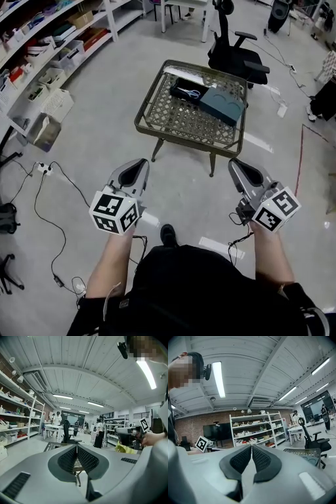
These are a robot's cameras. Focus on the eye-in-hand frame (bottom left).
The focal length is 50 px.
Prompt: What's the camera's distance to the table near 50,447?
Response: Relative to the camera, the table near 50,447 sits at a depth of 0.68 meters.

Prompt: Pixel 55,406 is less than 3.1 meters from camera, true? Yes or no?
Response: no

Prompt: Measured from the camera, is pixel 69,402 farther than pixel 72,384? Yes or no?
Response: yes

